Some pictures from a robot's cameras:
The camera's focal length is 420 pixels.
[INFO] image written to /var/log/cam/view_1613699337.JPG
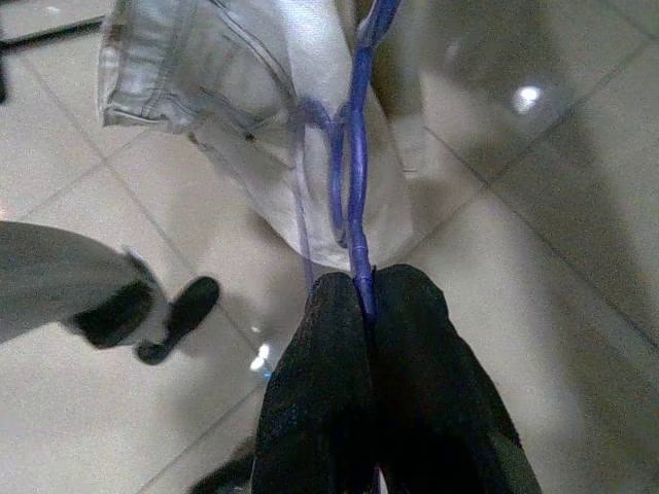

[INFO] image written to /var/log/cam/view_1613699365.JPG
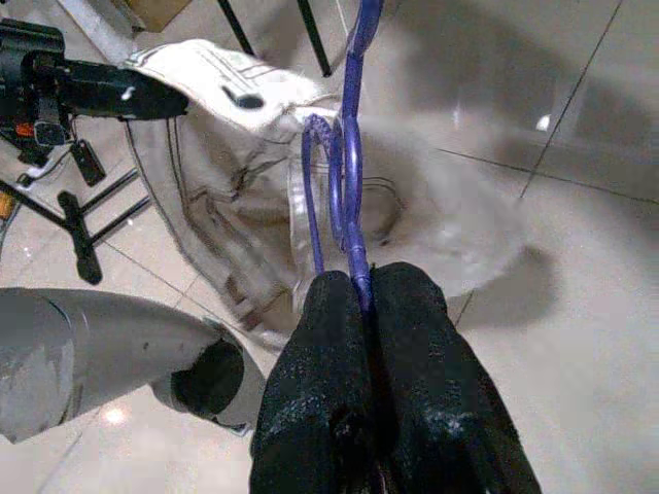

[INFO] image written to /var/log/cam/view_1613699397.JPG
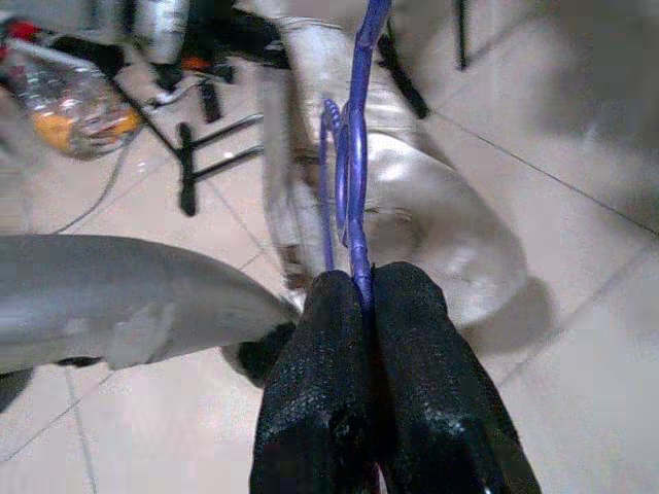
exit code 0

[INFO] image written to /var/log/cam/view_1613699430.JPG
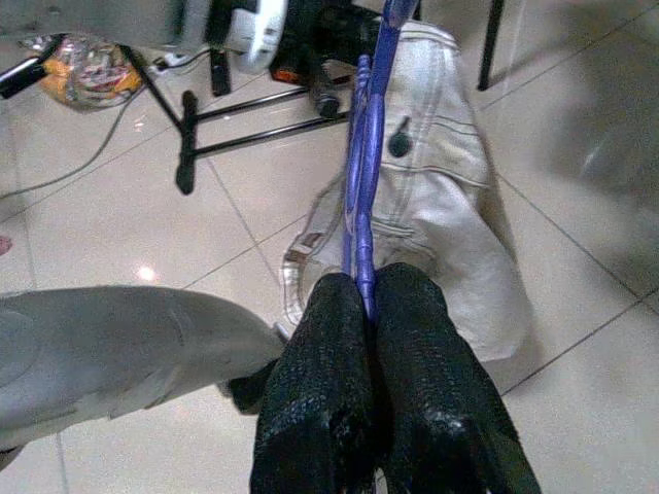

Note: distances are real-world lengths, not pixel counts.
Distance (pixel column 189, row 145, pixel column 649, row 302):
117.2 centimeters
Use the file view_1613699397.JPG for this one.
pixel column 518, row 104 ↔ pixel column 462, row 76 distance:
18.7 centimeters
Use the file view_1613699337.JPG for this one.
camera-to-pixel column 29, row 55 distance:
96.3 centimeters
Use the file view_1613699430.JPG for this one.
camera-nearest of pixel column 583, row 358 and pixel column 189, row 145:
pixel column 583, row 358
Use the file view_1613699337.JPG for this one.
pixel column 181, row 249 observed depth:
80.8 centimeters
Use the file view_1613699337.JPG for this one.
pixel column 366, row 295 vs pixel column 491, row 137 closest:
pixel column 366, row 295
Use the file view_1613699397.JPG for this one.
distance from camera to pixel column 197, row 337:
37.2 centimeters
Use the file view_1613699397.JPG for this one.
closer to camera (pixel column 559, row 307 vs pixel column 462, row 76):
pixel column 559, row 307
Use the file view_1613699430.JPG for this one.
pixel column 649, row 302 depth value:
78.4 centimeters
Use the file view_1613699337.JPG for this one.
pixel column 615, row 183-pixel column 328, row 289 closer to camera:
pixel column 328, row 289
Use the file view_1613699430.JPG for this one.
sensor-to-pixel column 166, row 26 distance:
20.2 centimeters
